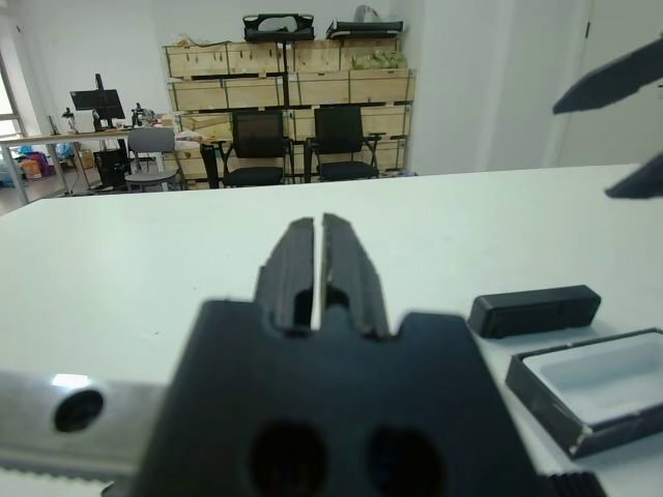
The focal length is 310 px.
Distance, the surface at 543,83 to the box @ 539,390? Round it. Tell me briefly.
Approximately 2.7 m.
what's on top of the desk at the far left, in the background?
a black computer monitor
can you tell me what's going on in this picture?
a dark gripper points out over a white table with a small black block and an open black-and-white box on the right, with office chairs, a desk and stacked wooden crates in the room behind.
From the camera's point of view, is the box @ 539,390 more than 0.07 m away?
Yes.
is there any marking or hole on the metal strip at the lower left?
yeah, it has a round dark hole in it and a bright glare spot just above.
